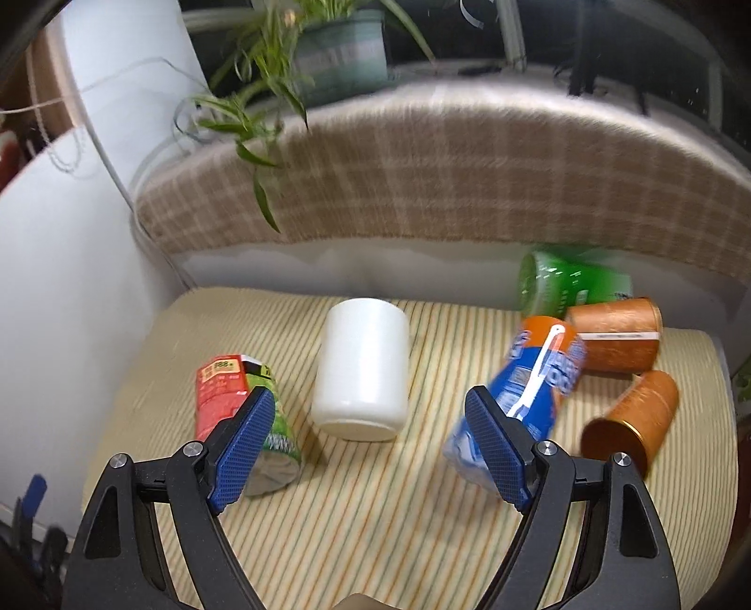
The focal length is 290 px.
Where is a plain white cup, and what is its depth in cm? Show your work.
Pixel: (364, 363)
Opposite edges: (318, 363), (407, 376)
Span in the image = √((407 − 318)² + (376 − 363)²) = 90 px
True span ≈ 6.5 cm
Distance = focal length × true span ÷ span in the image = 290 × 6.5 ÷ 90 = 20.9 cm
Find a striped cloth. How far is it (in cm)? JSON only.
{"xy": [384, 522], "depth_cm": 17.5}
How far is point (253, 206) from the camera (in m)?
0.305
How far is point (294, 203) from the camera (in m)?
0.288
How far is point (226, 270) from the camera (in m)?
0.428
